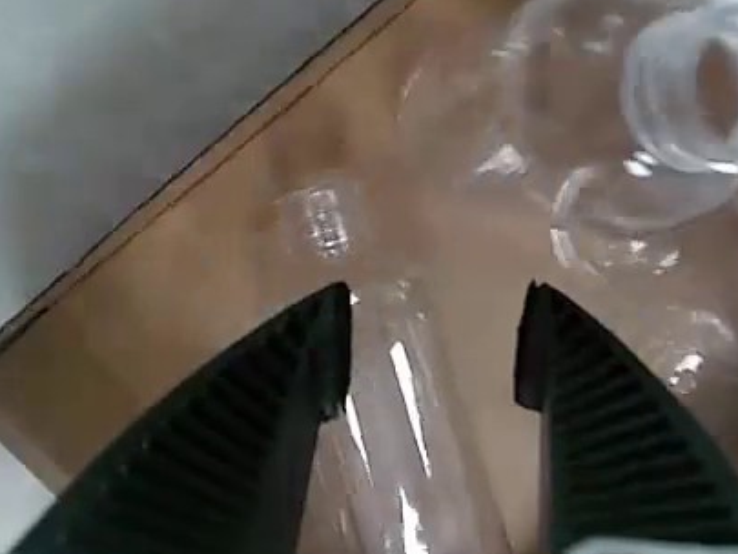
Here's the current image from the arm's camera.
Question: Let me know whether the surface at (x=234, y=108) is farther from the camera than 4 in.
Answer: Yes

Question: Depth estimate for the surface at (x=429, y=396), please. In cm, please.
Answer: It's 20.8 cm away.

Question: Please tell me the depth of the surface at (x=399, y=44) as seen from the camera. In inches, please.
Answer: Estimated at 7.8 in.

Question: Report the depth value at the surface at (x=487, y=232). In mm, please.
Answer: Around 206 mm.

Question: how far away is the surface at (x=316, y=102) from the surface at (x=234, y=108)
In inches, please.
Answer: Approximately 0.8 in.

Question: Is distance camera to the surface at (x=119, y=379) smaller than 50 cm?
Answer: Yes

